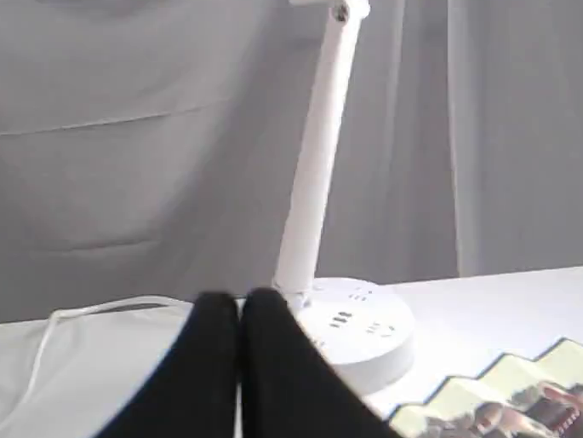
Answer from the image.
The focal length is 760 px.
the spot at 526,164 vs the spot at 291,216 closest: The spot at 291,216.
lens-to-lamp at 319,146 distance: 634 millimetres.
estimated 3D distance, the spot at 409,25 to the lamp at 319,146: 872 millimetres.
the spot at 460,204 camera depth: 1551 millimetres.
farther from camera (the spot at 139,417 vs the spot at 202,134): The spot at 202,134.
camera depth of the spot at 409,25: 1429 millimetres.
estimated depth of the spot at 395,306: 712 millimetres.
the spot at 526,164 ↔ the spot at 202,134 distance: 633 millimetres.
